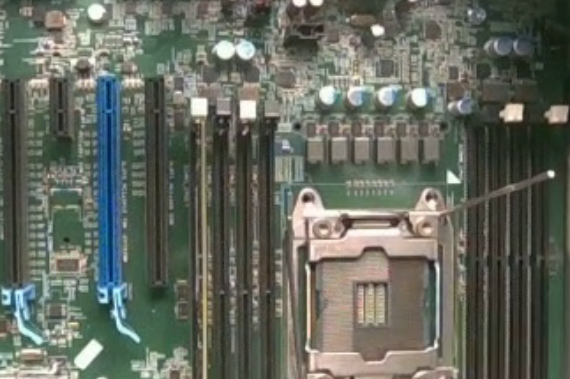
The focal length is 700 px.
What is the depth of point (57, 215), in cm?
31.1
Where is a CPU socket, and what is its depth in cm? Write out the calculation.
Position in the image: (367, 312)
Opposite edges: (288, 303), (454, 301)
Span in pixels = sqrt((454 - 288)^2 + (303 - 301)^2) = 166 px
Actual span ≈ 7.8 cm
Depth = focal length * actual span / span in pixels = 700 * 7.8 / 166 = 32.9 cm
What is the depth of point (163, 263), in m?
0.307
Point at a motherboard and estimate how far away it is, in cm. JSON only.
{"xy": [270, 193], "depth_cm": 31.1}
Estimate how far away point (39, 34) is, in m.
0.309
